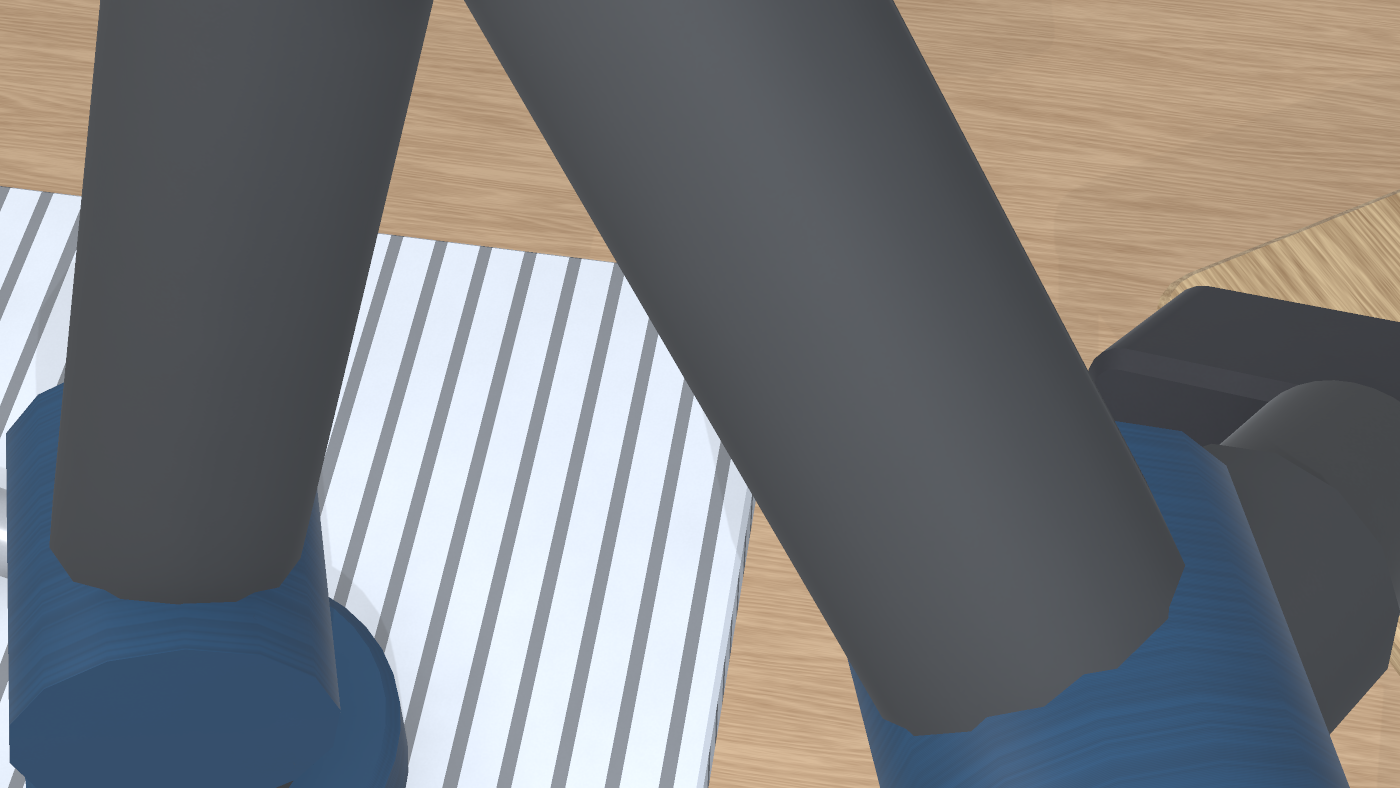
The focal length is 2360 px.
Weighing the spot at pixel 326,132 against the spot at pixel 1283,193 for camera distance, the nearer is the spot at pixel 326,132.
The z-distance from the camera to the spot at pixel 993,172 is 212.1 cm.
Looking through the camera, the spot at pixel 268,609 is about 60.1 cm away.
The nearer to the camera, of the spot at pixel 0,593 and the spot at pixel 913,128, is the spot at pixel 913,128.
